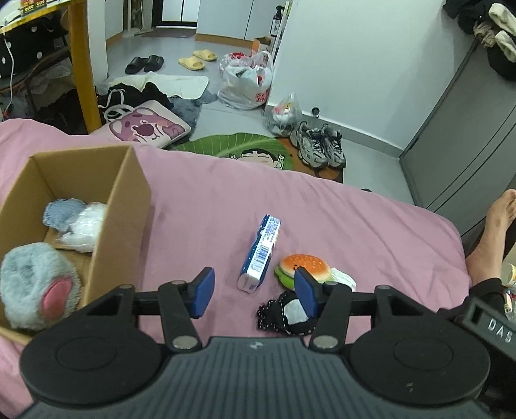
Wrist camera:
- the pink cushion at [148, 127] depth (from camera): 34 in.
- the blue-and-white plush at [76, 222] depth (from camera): 8 in.
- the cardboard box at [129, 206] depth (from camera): 8 in.
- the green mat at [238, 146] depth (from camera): 41 in.
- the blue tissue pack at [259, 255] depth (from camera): 9 in.
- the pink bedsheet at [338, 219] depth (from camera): 13 in.
